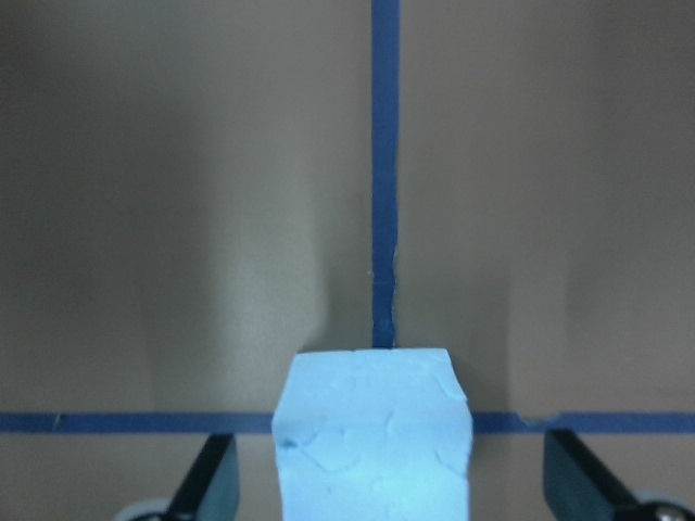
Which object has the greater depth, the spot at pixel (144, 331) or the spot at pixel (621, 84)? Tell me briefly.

The spot at pixel (144, 331), by depth.

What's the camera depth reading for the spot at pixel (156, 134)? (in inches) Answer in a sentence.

The camera is 7.5 inches from the spot at pixel (156, 134).

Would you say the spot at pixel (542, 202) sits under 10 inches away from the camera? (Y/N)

Y

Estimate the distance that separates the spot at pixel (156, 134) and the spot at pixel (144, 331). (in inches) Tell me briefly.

3.1 inches

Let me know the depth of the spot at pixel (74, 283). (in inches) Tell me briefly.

8.0 inches, roughly.

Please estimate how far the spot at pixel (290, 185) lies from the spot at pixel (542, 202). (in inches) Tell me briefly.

3.7 inches or so.

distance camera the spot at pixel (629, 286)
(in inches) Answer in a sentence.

The camera is 7.6 inches from the spot at pixel (629, 286).

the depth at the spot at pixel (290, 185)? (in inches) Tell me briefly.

Depth: 7.5 inches.

